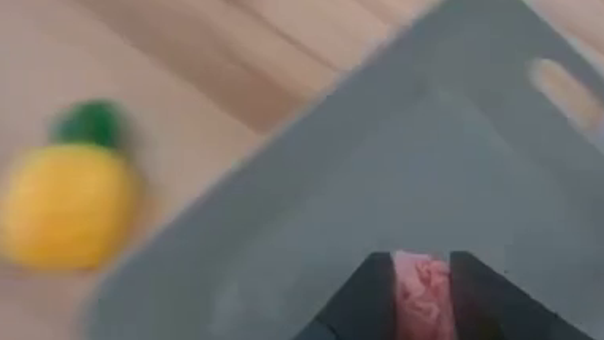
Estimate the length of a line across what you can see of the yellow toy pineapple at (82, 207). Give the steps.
Physical size: about 5.4 cm
Edges: (29, 152), (120, 247)
Apparent size = sqrt((120 - 29)^2 + (247 - 152)^2) = 132 px
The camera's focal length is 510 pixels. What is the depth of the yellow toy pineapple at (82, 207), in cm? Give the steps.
Distance = focal length * physical size / apparent size = 510 * 5.4 / 132 = 20.9 cm
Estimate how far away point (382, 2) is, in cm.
28.0
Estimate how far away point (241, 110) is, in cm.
26.0
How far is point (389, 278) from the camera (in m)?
0.091
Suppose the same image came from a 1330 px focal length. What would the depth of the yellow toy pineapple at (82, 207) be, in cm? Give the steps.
Distance = focal length * physical size / apparent size = 1330 * 5.4 / 132 = 54.4 cm
